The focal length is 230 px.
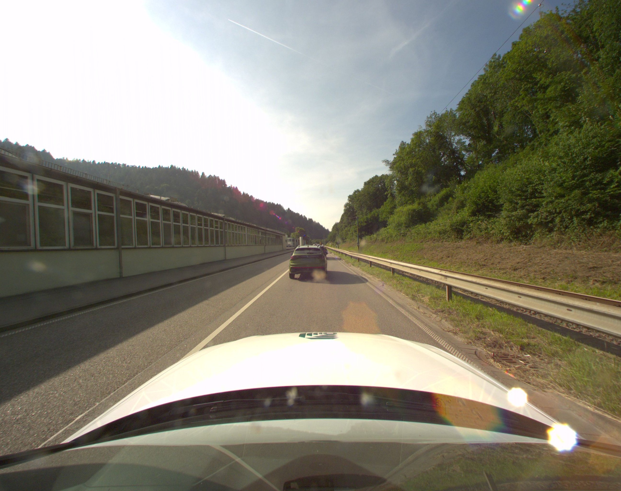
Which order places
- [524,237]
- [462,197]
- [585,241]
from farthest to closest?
[462,197]
[524,237]
[585,241]

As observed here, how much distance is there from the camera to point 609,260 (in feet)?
33.7

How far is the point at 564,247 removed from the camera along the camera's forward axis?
44.9 feet

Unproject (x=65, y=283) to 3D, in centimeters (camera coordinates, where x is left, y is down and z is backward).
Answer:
(895, 141, -833)

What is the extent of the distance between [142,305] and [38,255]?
15.9ft

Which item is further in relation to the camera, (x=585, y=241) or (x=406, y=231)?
(x=406, y=231)

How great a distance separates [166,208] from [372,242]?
5213 centimetres

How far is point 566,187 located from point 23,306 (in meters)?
23.6

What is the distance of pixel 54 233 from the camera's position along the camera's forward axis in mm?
9255

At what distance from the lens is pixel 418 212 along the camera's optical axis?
39.5 meters

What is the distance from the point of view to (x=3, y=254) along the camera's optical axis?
6.73 meters

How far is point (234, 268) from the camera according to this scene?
620 inches

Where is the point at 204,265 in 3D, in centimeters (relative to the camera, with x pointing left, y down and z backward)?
(810, 154, -1700)

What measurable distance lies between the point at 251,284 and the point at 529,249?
1750 centimetres

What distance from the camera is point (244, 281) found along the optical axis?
9974 millimetres

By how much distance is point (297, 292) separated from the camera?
25.0 feet

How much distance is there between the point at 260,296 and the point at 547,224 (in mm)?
19049

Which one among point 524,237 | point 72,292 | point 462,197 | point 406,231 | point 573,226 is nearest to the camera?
point 72,292

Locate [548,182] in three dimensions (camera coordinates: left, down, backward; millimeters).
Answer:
(-13720, -3552, -13625)

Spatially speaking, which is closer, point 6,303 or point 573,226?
point 6,303

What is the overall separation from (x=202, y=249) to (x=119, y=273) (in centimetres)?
770

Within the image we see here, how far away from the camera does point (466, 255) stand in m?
18.5
